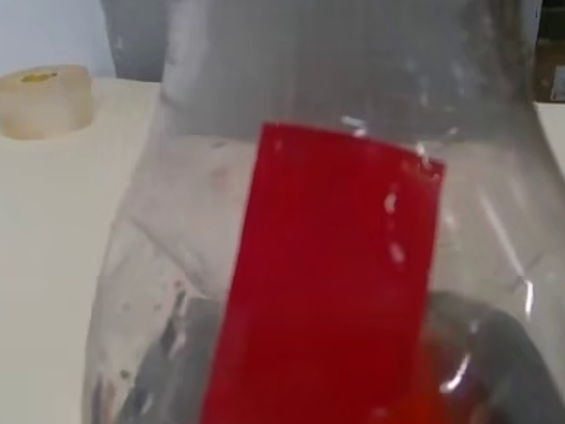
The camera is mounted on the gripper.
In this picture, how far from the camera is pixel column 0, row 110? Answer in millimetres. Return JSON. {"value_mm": 618}
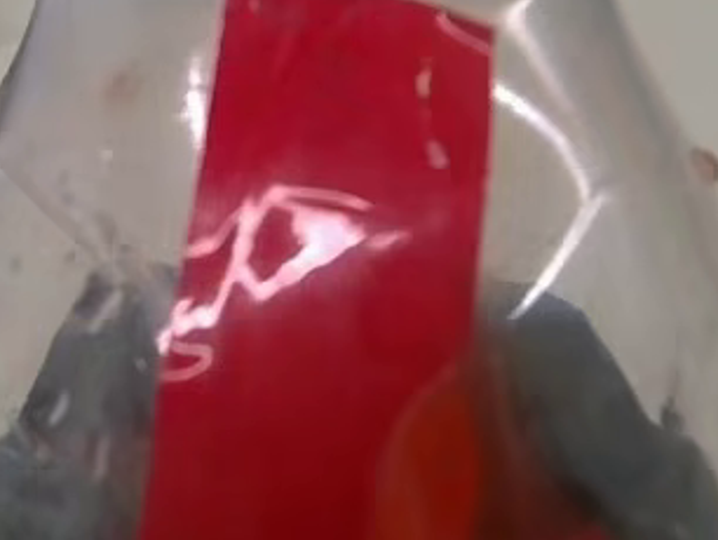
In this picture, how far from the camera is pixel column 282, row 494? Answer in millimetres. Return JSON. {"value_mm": 52}
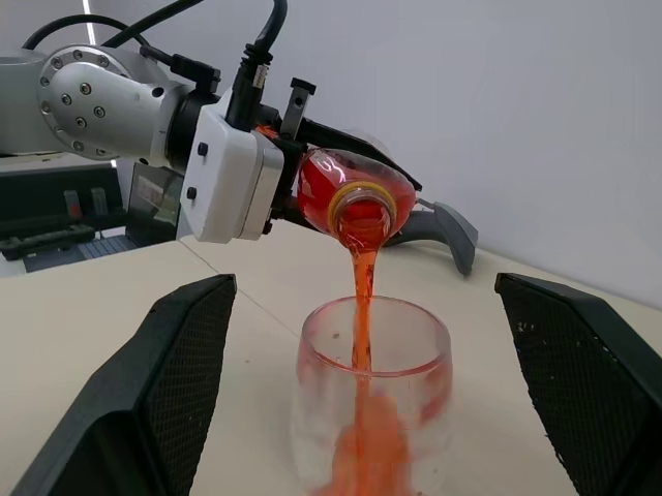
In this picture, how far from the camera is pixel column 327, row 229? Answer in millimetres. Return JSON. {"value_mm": 187}
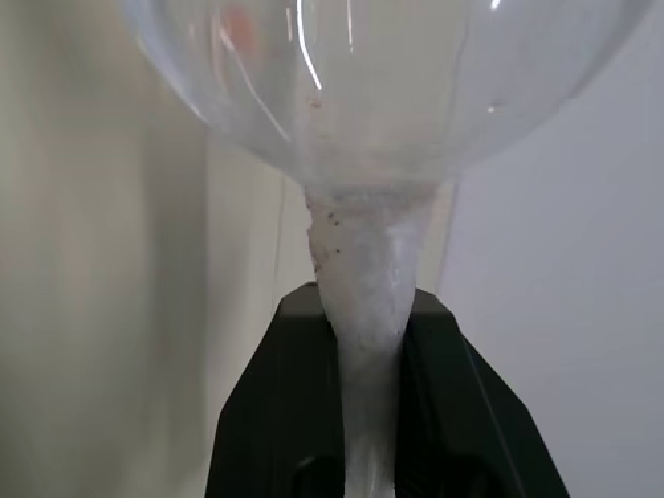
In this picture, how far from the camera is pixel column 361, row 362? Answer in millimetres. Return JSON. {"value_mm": 71}
